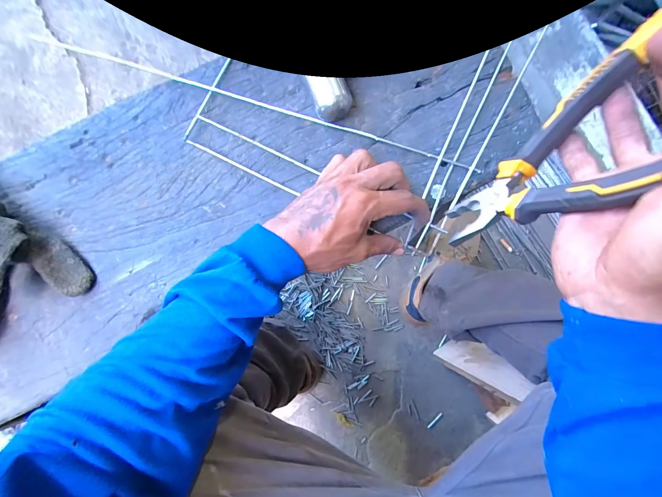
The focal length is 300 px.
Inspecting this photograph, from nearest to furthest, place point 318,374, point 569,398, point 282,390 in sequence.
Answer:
point 569,398 < point 282,390 < point 318,374

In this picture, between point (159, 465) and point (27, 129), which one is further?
point (27, 129)

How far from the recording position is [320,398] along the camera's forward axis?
69.9 centimetres

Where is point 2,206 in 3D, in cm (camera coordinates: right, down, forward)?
(-33.0, -4.2, 30.1)

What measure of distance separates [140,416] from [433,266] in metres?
0.559

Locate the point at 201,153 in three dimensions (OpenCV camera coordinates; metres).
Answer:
(-0.135, -0.099, 0.315)

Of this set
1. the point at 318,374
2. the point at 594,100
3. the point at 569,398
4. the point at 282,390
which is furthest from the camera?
the point at 318,374

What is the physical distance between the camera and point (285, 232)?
9.71 inches

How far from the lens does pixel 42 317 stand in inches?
11.99

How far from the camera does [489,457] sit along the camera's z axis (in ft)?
0.919

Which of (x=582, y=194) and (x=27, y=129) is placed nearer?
(x=582, y=194)

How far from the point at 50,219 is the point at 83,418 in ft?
0.782

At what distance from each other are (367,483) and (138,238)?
0.331 m

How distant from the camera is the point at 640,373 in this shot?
0.153 meters

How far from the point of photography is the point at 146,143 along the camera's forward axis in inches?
12.43

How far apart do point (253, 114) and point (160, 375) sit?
0.847ft

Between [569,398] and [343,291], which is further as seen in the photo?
[343,291]

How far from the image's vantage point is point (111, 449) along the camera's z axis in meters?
0.176

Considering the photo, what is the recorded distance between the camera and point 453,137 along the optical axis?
31.8 cm

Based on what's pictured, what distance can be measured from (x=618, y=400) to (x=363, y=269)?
1.831 feet

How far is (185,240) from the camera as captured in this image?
0.311 meters

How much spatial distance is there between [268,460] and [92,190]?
12.57 inches

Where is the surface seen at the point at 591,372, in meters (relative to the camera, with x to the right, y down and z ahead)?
(0.148, 0.071, 0.170)
